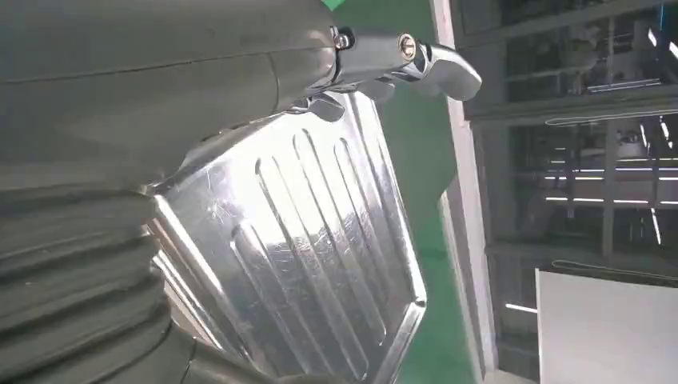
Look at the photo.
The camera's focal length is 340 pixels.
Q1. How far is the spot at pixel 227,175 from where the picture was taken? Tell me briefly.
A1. 21.7 cm from the camera.

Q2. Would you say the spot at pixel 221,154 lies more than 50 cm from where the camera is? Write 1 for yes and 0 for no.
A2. 0

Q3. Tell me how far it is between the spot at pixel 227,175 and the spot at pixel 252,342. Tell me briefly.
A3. Roughly 11.4 cm.

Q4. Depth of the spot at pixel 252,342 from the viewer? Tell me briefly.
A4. 23.2 cm from the camera.

